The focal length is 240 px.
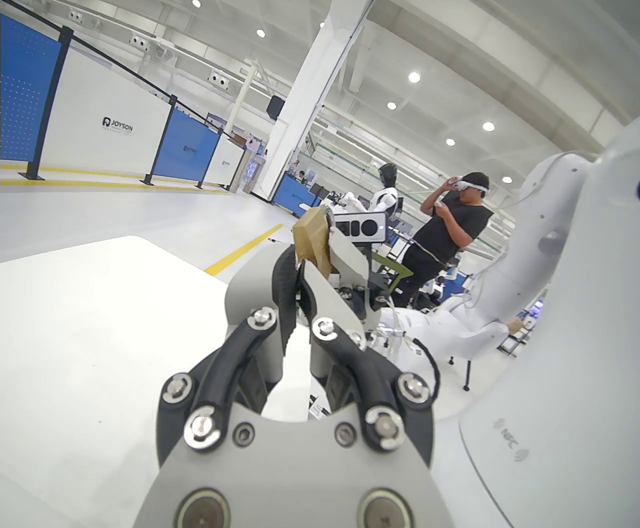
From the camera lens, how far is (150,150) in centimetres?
291.9

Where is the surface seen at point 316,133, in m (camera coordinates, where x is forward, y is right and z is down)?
(5.932, 0.338, -3.343)

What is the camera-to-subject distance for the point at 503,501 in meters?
0.161

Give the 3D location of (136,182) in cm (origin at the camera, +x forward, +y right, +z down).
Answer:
(280.2, -200.3, -102.1)

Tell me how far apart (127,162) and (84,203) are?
1151mm

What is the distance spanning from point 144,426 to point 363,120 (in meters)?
6.749

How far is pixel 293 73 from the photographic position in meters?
5.128

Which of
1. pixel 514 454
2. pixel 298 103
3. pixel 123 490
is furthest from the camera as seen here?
pixel 298 103

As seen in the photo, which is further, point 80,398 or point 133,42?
point 133,42

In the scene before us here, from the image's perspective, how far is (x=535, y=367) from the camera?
0.210 m

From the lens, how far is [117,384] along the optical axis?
0.311 metres

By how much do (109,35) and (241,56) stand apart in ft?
9.276

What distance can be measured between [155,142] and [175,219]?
49.49 inches

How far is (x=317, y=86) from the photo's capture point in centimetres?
344.0

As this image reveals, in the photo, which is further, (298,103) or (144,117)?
(298,103)

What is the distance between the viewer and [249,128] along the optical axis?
18.581 feet

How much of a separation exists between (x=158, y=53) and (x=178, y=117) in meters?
3.630

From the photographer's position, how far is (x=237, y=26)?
4.749 m

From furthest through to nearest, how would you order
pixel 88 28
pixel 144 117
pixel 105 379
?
pixel 88 28
pixel 144 117
pixel 105 379

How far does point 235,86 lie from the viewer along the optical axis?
17.294 ft

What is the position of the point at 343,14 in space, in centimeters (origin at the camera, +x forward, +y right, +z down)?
(300.1, 54.9, -341.3)

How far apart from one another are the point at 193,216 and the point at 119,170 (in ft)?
3.101
